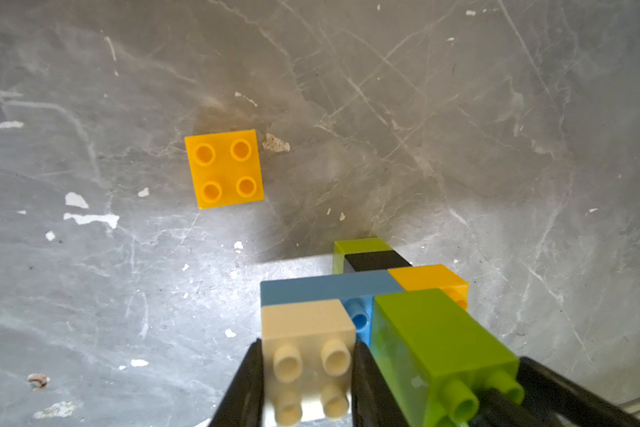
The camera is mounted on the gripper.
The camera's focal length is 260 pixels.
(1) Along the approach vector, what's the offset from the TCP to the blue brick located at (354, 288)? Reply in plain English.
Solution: The along-axis distance from the fingertips to the blue brick located at (354, 288) works out to 26 mm.
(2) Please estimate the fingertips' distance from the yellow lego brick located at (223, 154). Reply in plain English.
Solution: From the end effector fingertips to the yellow lego brick located at (223, 154) it is 87 mm.
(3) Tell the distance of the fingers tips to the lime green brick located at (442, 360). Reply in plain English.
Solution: Right now, the lime green brick located at (442, 360) is 46 mm from the gripper tips.
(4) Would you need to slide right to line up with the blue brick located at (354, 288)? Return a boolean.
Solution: True
